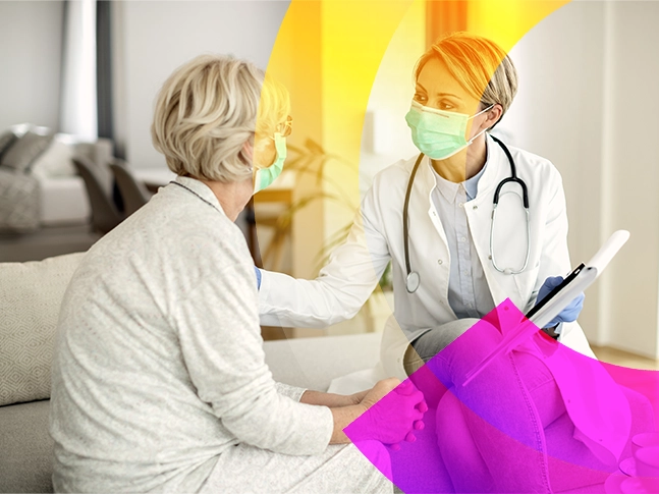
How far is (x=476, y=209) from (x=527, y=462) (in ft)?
1.34

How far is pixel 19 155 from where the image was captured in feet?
17.5

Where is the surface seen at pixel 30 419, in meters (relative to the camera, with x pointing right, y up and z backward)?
(-0.59, -0.34, -1.42)

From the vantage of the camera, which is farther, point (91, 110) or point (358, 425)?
point (91, 110)

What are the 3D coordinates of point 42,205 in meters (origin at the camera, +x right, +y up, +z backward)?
(-2.06, 0.30, -5.10)

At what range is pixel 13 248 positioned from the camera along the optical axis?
474cm

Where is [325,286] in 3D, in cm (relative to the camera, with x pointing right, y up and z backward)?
(-1, -7, -131)

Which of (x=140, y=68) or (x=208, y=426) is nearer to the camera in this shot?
(x=208, y=426)

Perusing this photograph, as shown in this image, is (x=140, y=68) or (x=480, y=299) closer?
(x=480, y=299)

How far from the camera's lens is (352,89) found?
1.20m

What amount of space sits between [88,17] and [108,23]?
47 centimetres

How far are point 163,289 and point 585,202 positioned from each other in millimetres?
592

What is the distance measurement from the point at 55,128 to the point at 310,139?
7.21m

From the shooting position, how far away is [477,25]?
107 cm

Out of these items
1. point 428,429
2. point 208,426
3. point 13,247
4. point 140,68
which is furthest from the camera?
point 140,68

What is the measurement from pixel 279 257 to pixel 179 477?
46cm

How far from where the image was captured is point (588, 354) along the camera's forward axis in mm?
1063

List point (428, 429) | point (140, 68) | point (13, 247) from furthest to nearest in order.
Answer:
point (140, 68), point (13, 247), point (428, 429)

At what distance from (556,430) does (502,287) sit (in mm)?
255

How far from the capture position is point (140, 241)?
96 cm

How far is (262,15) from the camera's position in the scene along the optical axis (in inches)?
252

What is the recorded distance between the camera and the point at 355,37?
1.20 meters

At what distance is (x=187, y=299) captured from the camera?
935 mm
